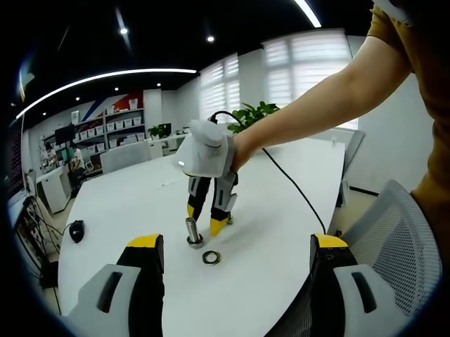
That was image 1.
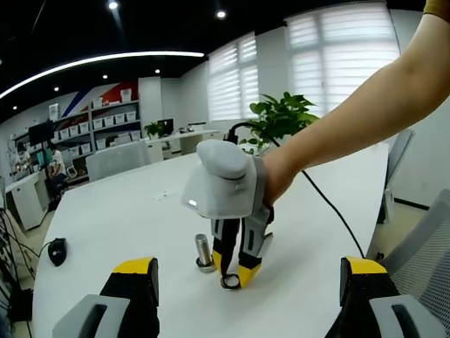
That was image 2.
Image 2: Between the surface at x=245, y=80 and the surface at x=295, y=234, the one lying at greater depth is the surface at x=245, y=80.
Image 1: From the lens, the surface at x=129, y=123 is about 3355 mm away.
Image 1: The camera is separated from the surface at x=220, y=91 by 3214 mm.
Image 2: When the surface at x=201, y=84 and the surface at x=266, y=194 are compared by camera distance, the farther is the surface at x=201, y=84.
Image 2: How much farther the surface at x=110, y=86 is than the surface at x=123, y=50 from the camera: 625 mm.
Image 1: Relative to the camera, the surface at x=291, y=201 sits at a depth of 425 mm.
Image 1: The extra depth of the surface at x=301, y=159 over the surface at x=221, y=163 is 679 mm.
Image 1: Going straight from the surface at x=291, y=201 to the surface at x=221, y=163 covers 316 mm.
